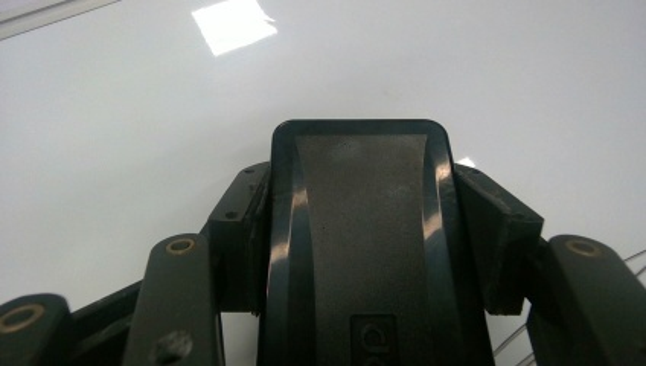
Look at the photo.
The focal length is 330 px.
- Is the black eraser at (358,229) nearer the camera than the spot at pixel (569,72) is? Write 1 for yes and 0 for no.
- 1
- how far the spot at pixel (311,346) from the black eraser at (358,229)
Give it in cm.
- about 2.6 cm
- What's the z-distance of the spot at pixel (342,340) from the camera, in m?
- about 0.063 m
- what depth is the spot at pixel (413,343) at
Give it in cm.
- about 6.3 cm
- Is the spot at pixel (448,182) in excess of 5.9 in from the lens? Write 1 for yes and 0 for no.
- 0
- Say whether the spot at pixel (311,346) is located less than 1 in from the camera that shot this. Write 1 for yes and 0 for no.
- 0
